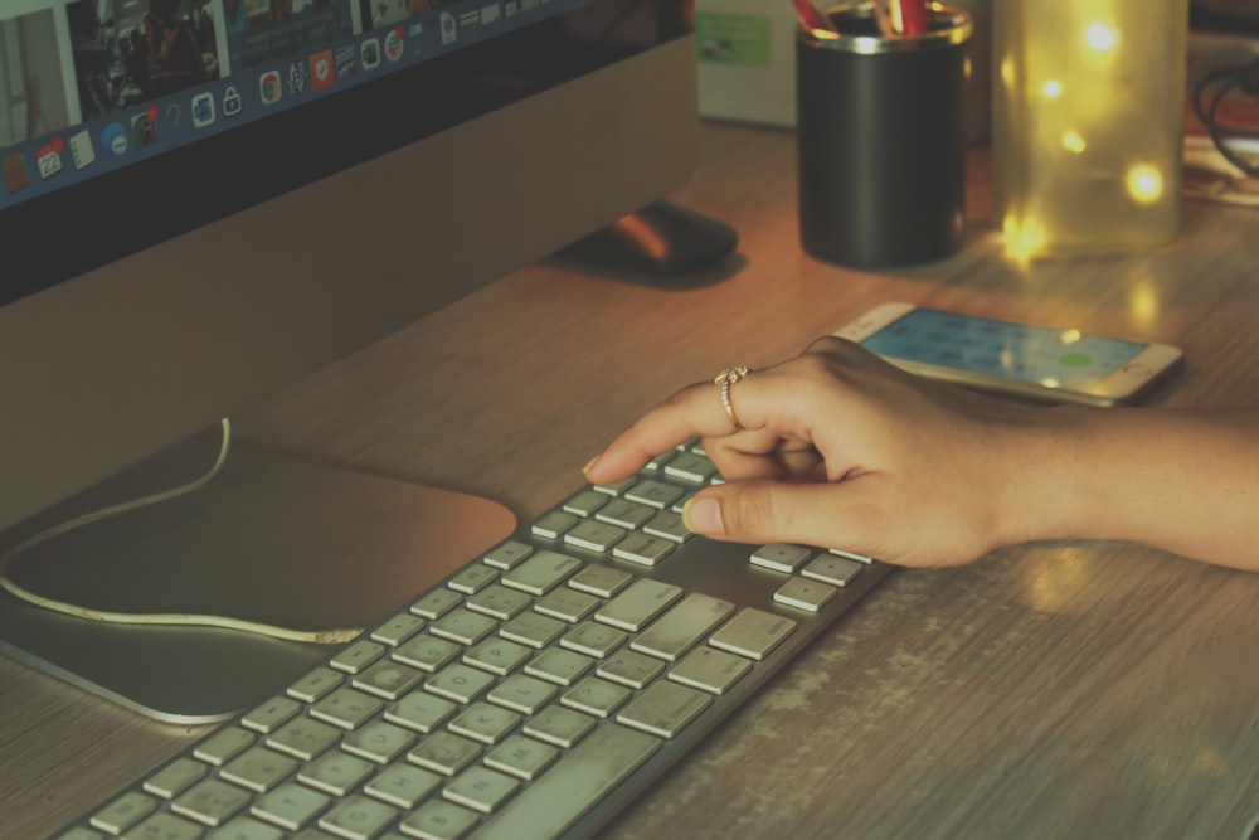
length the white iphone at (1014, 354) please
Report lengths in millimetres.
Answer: 127 millimetres.
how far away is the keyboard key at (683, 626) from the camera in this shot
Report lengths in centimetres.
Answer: 78.1 centimetres.
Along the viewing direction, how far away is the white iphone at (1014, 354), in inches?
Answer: 38.4 inches.
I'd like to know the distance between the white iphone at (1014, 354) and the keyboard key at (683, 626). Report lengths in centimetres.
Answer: 25.1 centimetres.
